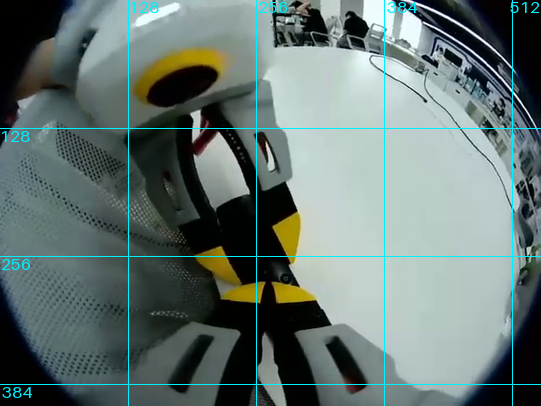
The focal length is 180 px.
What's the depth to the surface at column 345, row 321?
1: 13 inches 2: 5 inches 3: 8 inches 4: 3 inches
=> 2
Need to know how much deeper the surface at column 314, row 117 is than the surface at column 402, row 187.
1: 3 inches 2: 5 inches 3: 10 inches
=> 1
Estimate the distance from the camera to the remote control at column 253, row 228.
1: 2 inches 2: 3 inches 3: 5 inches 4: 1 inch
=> 3
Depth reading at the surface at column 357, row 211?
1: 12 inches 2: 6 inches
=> 2
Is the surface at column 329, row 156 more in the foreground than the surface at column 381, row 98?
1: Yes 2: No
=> 1
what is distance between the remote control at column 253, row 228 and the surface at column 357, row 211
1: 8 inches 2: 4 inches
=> 2
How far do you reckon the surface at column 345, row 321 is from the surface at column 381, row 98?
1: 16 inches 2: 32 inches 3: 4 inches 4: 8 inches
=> 1
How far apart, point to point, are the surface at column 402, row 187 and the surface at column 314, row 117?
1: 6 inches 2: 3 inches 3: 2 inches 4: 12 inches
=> 1
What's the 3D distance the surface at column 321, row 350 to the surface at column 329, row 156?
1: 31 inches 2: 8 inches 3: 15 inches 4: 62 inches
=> 2
